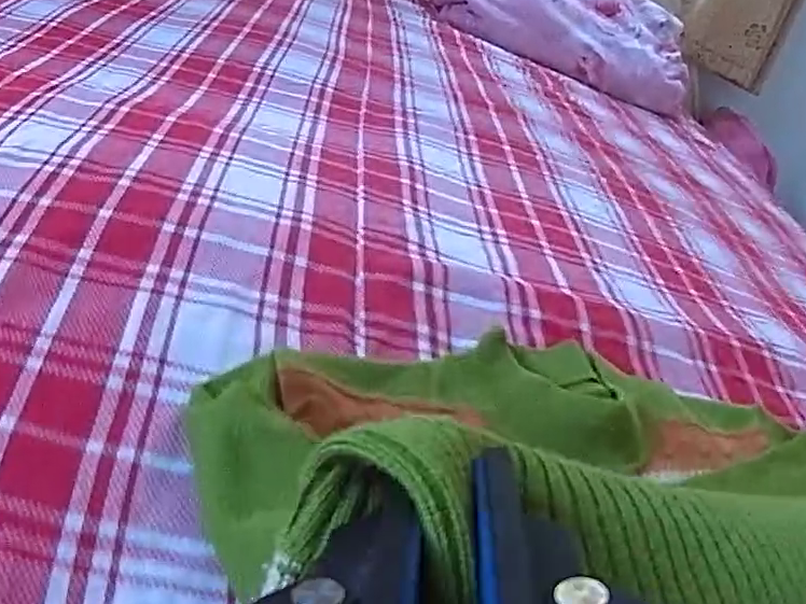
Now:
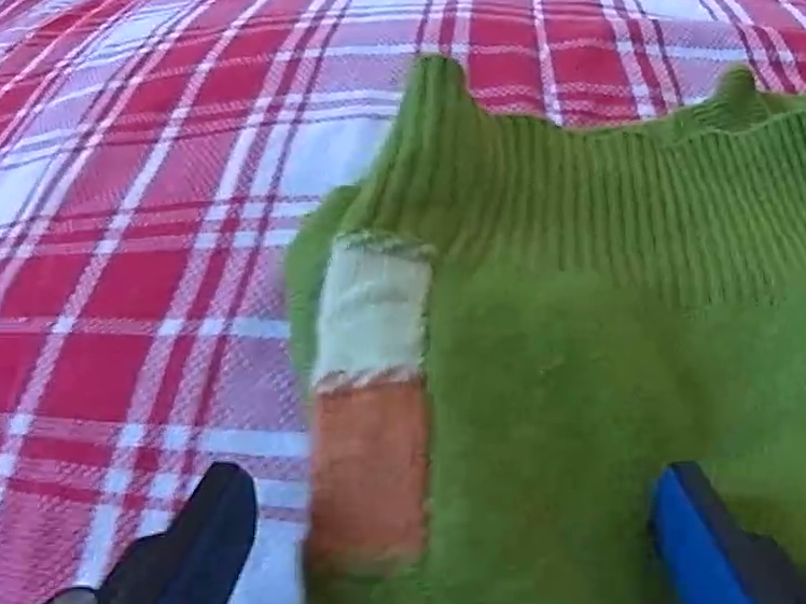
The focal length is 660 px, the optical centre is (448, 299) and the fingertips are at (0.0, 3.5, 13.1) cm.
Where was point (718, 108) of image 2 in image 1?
[476, 356]
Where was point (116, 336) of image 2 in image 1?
[53, 443]
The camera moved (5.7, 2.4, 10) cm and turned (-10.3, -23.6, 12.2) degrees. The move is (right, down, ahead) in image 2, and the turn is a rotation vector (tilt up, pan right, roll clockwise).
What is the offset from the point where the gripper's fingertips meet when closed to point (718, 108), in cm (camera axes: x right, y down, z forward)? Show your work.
Same point in image 1: (476, 356)
Lens distortion: too large to triangulate
Depth ≈ 22.8 cm
Right of the camera ≈ 10.2 cm
Down from the camera ≈ -7.2 cm
Offset = (right, down, depth) − fingertips = (10.2, -7.2, 22.8) − (0.0, 3.5, 13.1) = (10.2, -10.7, 9.7) cm
Between the fingers? no
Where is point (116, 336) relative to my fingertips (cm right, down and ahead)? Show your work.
Same point in image 1: (53, 443)
Lens distortion: too large to triangulate
Depth ≈ 18.2 cm
Right of the camera ≈ -10.1 cm
Down from the camera ≈ 1.1 cm
Offset = (right, down, depth) − fingertips = (-10.1, 1.1, 18.2) − (0.0, 3.5, 13.1) = (-10.1, -2.4, 5.1) cm
Between the fingers? no
